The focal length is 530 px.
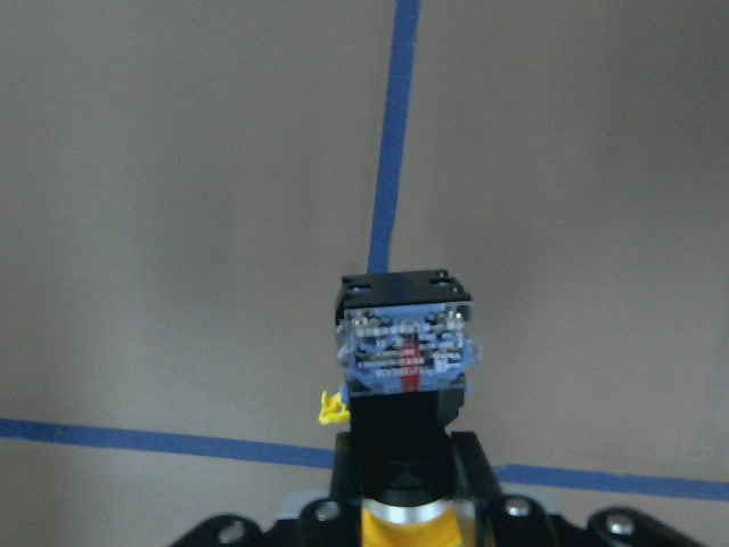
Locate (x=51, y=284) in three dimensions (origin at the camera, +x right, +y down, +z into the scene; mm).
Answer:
(-141, 4, 236)

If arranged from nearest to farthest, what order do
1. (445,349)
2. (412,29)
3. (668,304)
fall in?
(445,349), (412,29), (668,304)

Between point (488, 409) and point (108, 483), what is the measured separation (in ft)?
0.61

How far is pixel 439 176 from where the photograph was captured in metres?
0.23

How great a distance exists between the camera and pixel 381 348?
130mm

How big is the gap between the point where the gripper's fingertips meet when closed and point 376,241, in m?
0.10

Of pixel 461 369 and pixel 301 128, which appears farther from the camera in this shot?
pixel 301 128

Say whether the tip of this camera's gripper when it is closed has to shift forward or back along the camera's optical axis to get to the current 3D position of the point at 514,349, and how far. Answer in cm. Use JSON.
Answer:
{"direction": "forward", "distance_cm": 8.3}

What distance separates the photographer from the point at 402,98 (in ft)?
0.73

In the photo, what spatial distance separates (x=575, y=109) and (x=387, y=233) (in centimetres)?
9.5

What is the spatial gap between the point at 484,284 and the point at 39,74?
0.692 ft

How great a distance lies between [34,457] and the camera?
251mm

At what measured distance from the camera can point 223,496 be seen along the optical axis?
0.26m

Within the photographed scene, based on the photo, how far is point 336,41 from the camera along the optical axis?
8.65 inches

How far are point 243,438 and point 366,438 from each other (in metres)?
0.13

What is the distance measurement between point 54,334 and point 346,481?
17.9cm

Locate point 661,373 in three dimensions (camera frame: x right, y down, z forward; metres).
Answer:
(0.138, 0.046, 0.246)

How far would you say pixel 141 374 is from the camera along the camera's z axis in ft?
0.80

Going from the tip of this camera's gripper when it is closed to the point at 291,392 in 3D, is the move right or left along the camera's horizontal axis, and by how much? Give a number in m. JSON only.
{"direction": "left", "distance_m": 0.047}

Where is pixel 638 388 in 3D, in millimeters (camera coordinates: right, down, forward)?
(128, 53, 247)

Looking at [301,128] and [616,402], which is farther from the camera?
[616,402]

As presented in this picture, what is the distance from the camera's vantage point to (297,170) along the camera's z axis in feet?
0.75

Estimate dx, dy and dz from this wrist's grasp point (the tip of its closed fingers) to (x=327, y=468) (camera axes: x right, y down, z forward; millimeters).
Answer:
(-31, 35, 92)

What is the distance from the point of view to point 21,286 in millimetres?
237

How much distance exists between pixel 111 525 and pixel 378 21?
26.5 centimetres

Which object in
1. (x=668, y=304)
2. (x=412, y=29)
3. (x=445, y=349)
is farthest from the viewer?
(x=668, y=304)
